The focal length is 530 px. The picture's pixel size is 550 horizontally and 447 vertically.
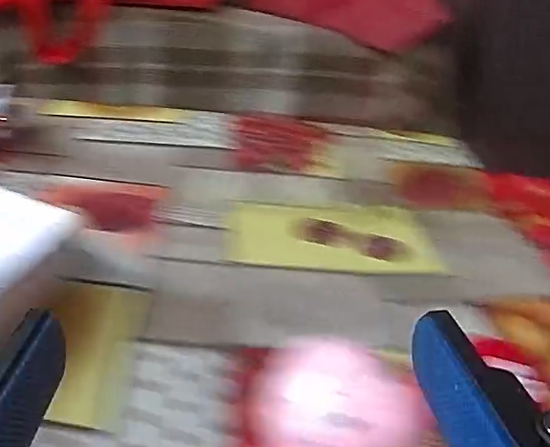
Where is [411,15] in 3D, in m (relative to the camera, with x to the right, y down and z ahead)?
(0.190, -0.277, 0.660)

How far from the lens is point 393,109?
712 mm

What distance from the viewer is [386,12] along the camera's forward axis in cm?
66.2

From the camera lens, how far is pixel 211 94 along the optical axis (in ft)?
2.441

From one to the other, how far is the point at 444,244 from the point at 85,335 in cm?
29.1

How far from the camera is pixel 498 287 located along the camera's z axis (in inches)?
14.47

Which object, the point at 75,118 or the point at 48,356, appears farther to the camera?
the point at 75,118

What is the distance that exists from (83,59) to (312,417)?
0.678m

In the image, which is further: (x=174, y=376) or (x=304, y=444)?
(x=174, y=376)

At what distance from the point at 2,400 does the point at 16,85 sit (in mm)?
771

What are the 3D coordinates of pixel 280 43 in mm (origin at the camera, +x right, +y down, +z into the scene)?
(10, -251, 709)

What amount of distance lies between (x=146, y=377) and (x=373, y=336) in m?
0.135

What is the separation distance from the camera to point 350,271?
373 millimetres

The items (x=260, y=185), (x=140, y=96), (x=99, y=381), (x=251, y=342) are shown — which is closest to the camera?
(x=99, y=381)

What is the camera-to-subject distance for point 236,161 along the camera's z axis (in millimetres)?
521

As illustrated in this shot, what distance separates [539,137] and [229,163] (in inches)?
21.69

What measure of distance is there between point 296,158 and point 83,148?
21.8 centimetres

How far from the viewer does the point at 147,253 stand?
359mm

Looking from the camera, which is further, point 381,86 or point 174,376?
point 381,86

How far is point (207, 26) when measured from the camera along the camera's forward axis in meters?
0.705

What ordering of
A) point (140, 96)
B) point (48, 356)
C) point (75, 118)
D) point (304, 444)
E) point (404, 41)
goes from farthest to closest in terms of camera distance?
point (140, 96) → point (404, 41) → point (75, 118) → point (304, 444) → point (48, 356)

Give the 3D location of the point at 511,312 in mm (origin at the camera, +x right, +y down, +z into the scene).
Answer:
(164, 64, 337)

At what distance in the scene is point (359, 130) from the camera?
0.611 meters
